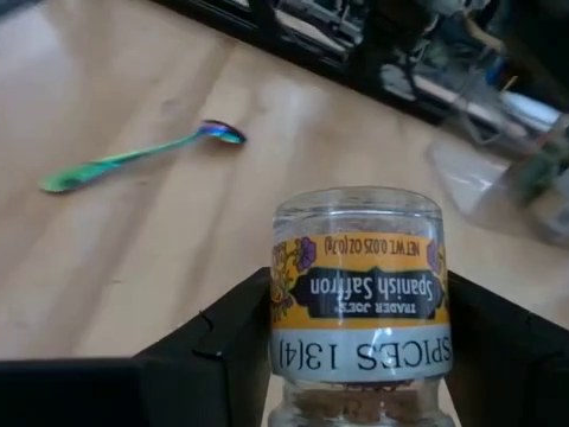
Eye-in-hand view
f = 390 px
<question>For this image, determine the depth of the saffron spice jar at (359, 295).</question>
<answer>Roughly 72 mm</answer>
<question>I'm trying to tell which is farther from the camera, the spot at pixel (55, 20) or the spot at pixel (504, 195).</question>
<answer>The spot at pixel (504, 195)</answer>
<question>how far apart the saffron spice jar at (359, 295) and the spot at pixel (427, 214)</question>
<answer>Roughly 25 mm</answer>
